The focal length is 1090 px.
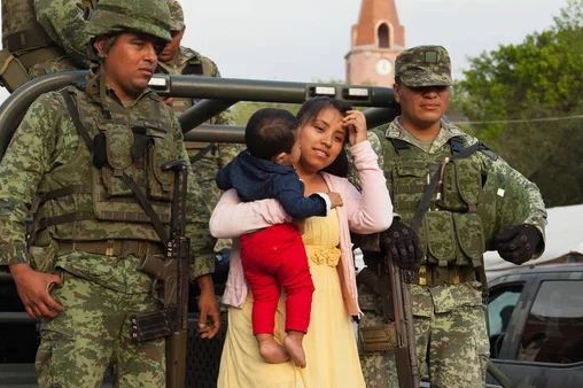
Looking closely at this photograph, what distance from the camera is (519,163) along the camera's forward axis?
129 feet

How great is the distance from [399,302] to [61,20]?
6.07 feet

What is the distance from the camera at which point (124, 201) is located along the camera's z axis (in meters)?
3.83

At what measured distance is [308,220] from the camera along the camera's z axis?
3.88 meters

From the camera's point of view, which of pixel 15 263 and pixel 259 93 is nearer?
pixel 15 263

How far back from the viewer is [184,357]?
388 centimetres

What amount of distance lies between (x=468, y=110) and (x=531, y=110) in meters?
4.70

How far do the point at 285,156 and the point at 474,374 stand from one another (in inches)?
47.7

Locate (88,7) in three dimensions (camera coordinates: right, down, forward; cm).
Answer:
(-91, -84, 491)

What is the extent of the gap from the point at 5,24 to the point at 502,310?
384cm

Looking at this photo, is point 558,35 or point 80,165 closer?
point 80,165

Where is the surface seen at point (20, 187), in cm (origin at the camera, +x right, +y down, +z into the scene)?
(-92, -2, 369)

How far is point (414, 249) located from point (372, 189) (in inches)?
10.7

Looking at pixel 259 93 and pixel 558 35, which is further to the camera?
pixel 558 35

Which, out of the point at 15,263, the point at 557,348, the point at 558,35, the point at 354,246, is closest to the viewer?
the point at 15,263

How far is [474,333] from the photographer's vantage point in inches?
171

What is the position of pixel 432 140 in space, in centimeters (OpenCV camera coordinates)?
(58, -22, 453)

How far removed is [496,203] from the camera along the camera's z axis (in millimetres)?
4527

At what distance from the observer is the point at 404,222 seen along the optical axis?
172 inches

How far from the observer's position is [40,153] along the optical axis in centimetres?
376

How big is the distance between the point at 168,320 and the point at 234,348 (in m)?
0.26

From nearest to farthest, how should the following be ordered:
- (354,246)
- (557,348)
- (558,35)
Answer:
1. (354,246)
2. (557,348)
3. (558,35)

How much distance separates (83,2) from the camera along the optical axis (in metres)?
4.83
